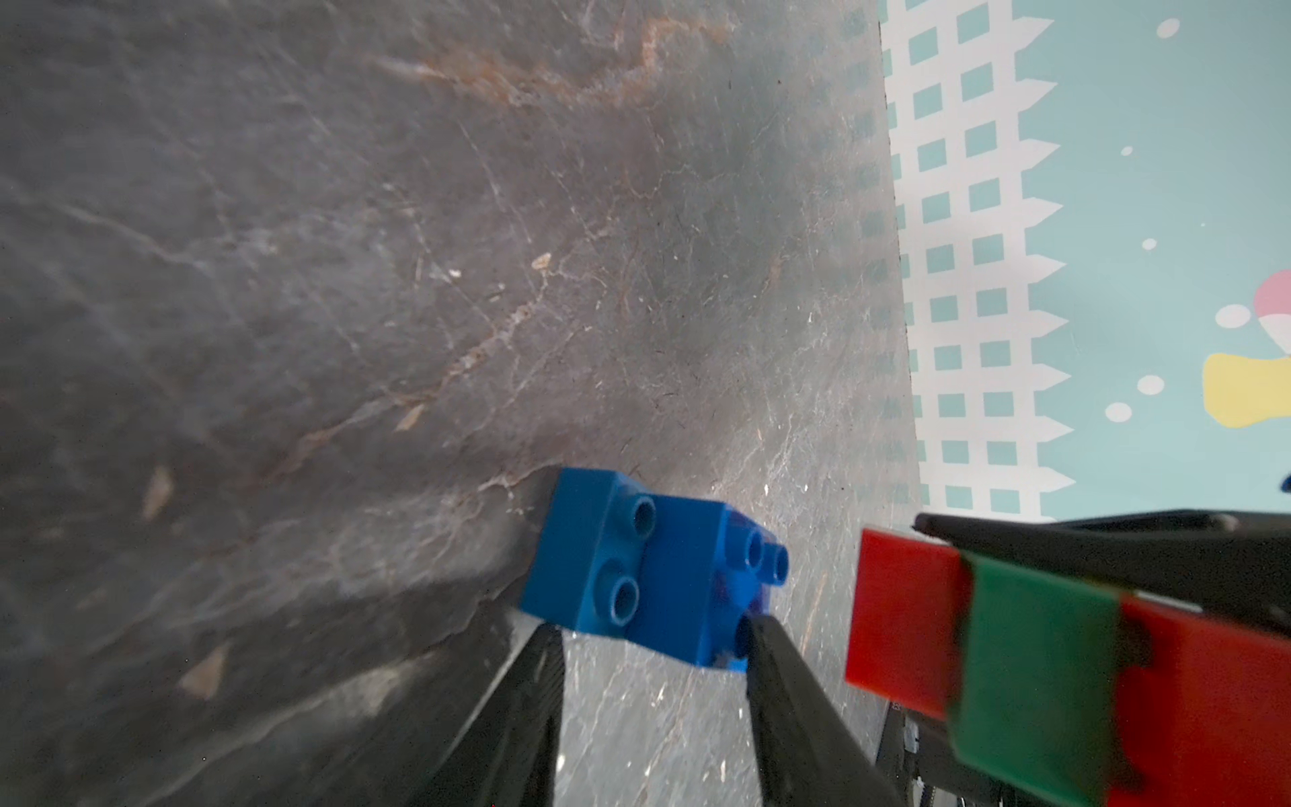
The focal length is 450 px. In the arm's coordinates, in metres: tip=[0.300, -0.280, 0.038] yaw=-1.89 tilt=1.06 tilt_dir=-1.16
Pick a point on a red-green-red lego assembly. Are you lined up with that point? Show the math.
Red-green-red lego assembly: pixel (1034, 672)
Where the gripper would land if it went straight down: (650, 646)
Offset right in the image ≈ 0.028 m
Offset up in the image ≈ 0.002 m
Image right, in the arm's axes = (cos(yaw), sin(yaw)) = (cos(-1.89), sin(-1.89)) = (-0.314, -0.949)
Image up, in the arm's axes = (-sin(yaw), cos(yaw)) = (0.949, -0.314)
Move = offset right * image right + offset up * image up = 0.028 * (-0.314, -0.949) + 0.002 * (0.949, -0.314) = (-0.007, -0.027) m
Target = tip + move = (0.300, -0.280) + (-0.007, -0.027) = (0.293, -0.307) m
Distance to move = sqrt((-0.007)^2 + (-0.027)^2) = 0.028 m
Lined up (within 0.02 m)? 0.028 >= 0.02, so no
